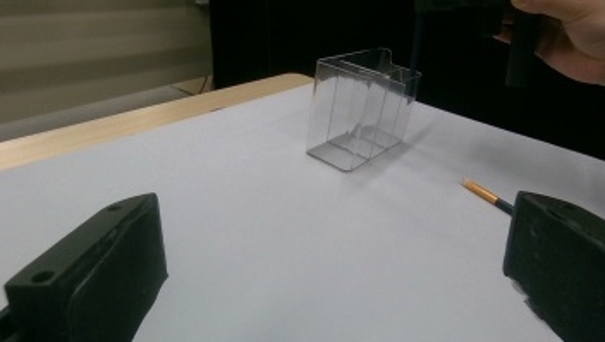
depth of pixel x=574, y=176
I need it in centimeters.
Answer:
43.7 centimeters.
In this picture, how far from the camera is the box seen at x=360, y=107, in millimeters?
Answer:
352 millimeters.
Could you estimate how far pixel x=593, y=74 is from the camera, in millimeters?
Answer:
360 millimeters.
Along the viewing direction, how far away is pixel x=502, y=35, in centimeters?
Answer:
40.6 centimeters.
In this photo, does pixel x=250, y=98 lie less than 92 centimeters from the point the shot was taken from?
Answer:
Yep.
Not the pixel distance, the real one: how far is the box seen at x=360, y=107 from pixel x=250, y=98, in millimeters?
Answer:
274 millimeters.
